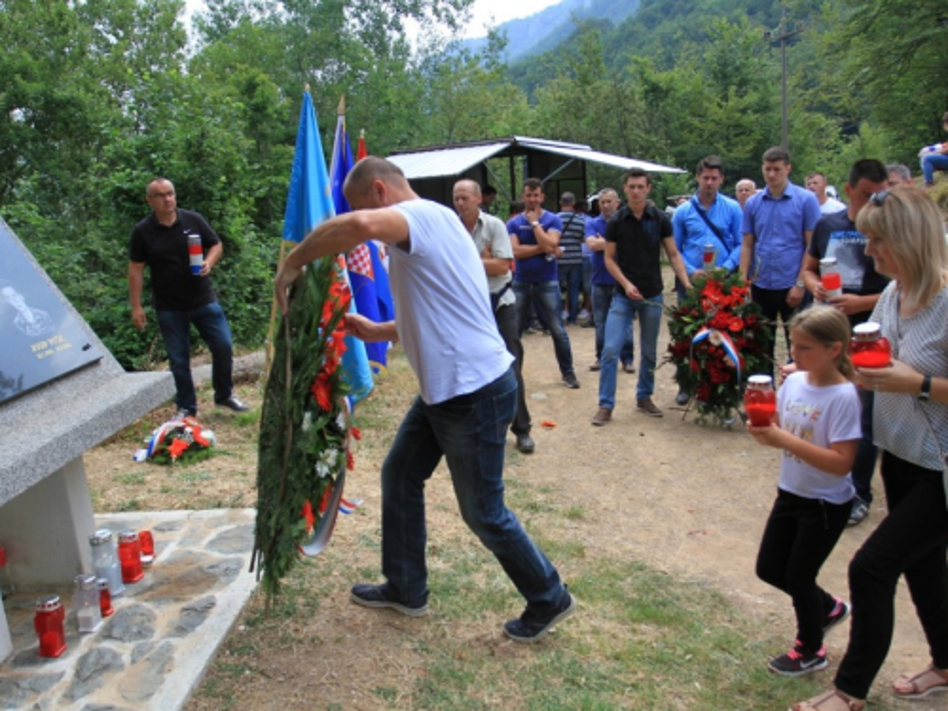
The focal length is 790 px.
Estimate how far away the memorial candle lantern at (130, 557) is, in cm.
379.1
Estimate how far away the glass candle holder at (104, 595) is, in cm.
349.8
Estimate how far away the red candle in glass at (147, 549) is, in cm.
399.6
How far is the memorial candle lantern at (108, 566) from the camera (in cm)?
355.7
